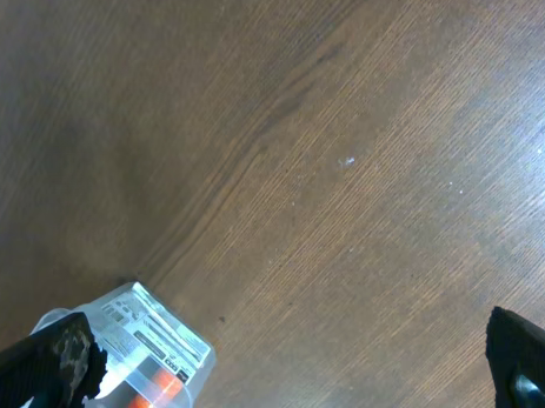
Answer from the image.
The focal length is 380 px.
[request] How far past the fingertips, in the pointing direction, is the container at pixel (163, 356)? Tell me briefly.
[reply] Looks like 14.4cm.
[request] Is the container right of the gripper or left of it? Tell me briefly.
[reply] Looks like left.
